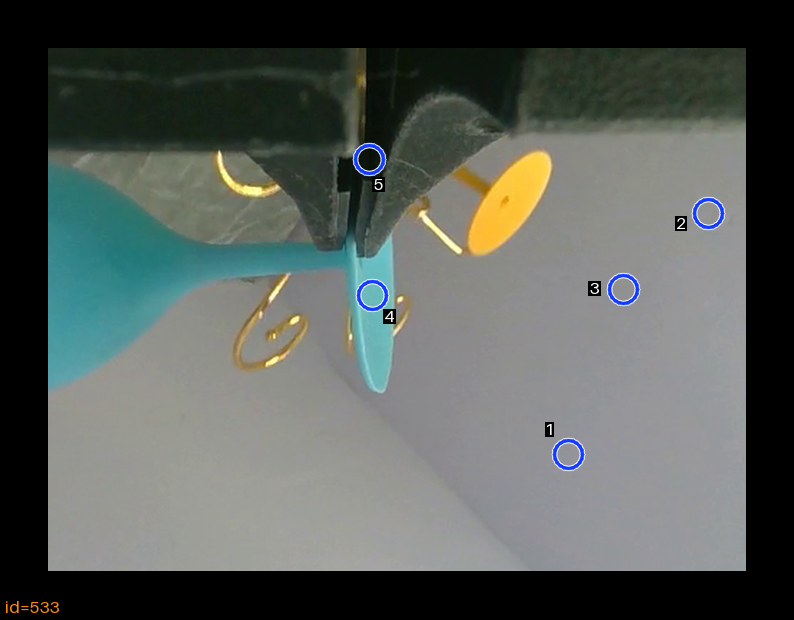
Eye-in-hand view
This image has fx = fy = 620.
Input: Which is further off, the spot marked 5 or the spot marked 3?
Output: The spot marked 3.
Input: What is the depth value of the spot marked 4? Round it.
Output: ~18 cm.
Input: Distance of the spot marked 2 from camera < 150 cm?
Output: Yes.
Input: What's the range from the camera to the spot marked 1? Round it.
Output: ~71 cm.
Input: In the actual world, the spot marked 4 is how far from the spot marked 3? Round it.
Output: ~57 cm.
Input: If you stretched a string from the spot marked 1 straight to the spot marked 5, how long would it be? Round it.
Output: ~67 cm.
